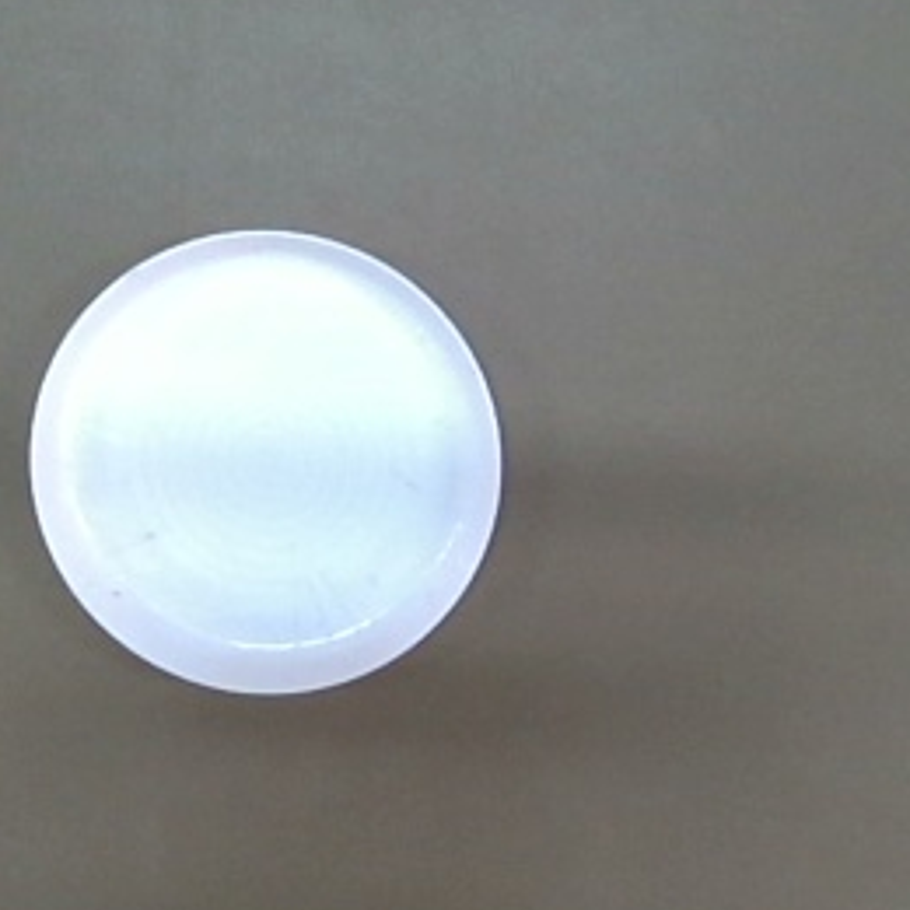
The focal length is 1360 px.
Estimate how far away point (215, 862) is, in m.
0.584
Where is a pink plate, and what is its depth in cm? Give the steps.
Pixel: (267, 463)
Endpoints: (29, 463), (502, 463)
Apparent span = 502 − 29 = 473 px
Real span ≈ 18.7 cm
Distance = focal length × real span / apparent span = 1360 × 18.7 / 473 = 53.8 cm
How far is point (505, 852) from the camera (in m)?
0.583
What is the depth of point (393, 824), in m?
0.581
